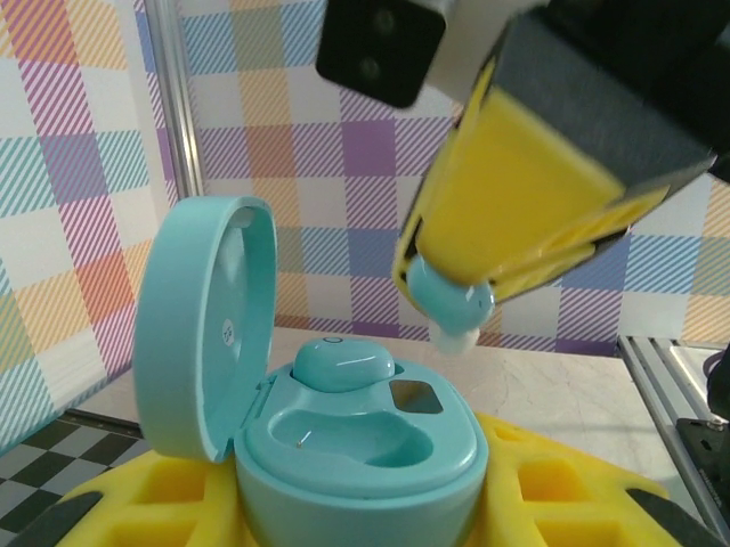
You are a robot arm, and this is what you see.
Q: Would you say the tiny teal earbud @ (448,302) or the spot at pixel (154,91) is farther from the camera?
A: The spot at pixel (154,91) is deeper.
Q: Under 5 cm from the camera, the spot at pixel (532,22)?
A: no
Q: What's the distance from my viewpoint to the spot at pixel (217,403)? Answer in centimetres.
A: Estimated at 7 cm.
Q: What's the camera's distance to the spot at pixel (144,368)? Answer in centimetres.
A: 5 cm or so.
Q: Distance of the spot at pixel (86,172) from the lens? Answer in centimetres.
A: 63 cm from the camera.
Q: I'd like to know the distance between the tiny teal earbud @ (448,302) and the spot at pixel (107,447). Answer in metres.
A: About 0.48 m, straight-line.
